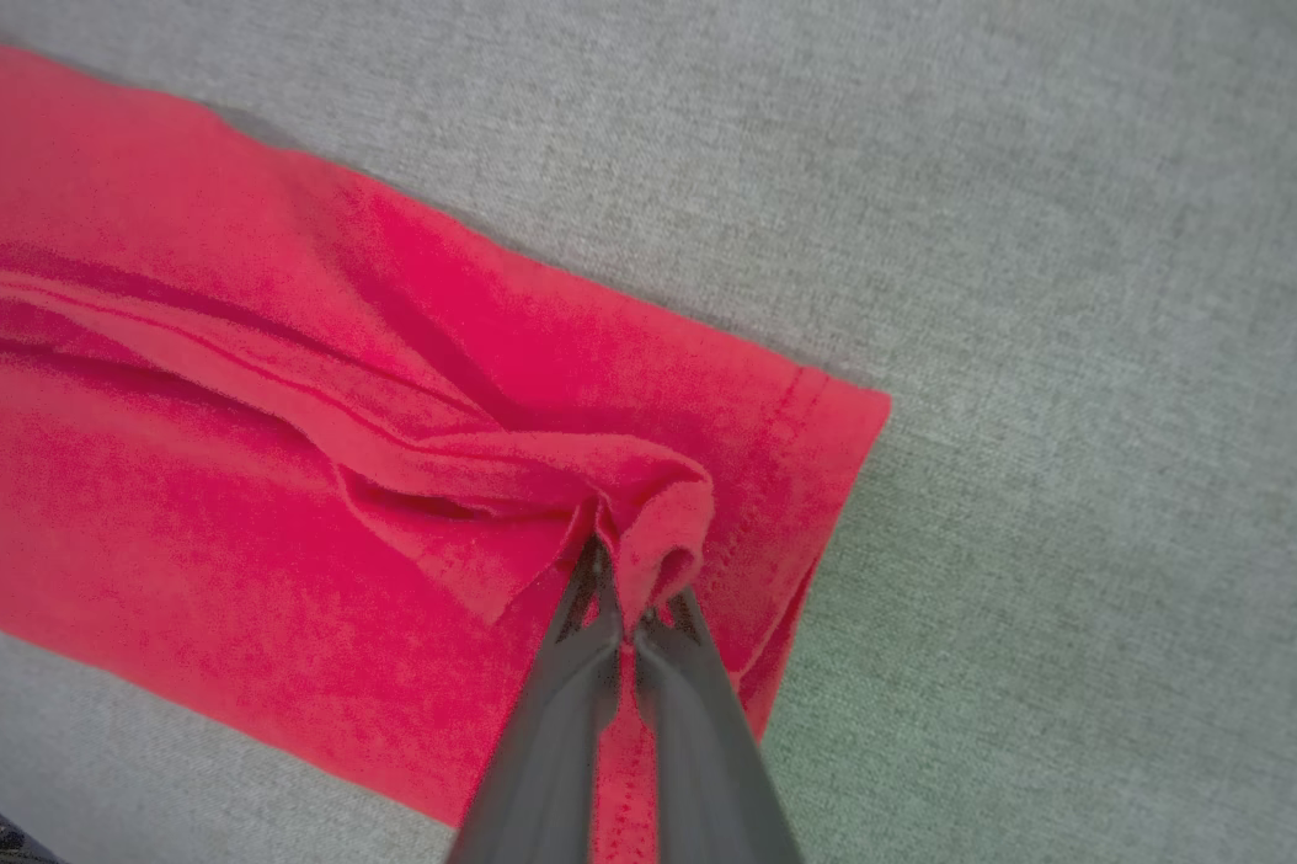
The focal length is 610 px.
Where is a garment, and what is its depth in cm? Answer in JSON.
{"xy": [252, 428], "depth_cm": 13.7}
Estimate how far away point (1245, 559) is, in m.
0.117
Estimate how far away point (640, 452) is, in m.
0.111
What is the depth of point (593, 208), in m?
0.134
